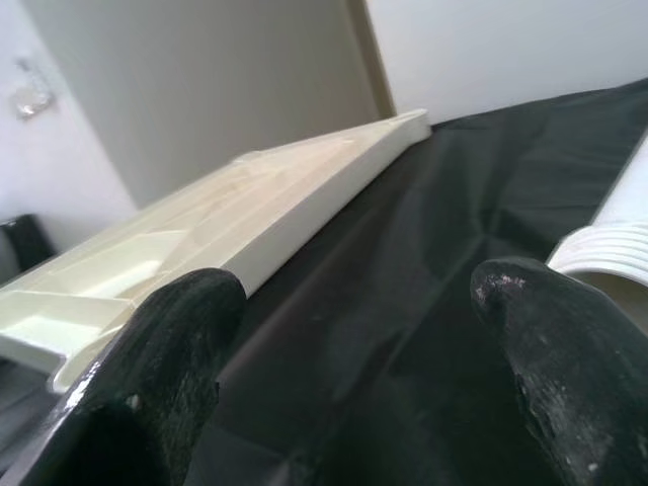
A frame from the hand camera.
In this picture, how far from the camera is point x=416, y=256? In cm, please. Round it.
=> Around 28 centimetres.
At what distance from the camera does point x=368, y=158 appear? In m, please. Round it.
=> Around 0.47 metres.
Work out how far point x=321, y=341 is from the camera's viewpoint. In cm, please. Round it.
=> Around 23 centimetres.
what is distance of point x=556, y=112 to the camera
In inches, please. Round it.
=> Around 18 inches.
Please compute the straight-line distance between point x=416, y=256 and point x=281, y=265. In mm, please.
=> Around 126 millimetres.
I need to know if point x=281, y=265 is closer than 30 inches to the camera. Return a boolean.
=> True
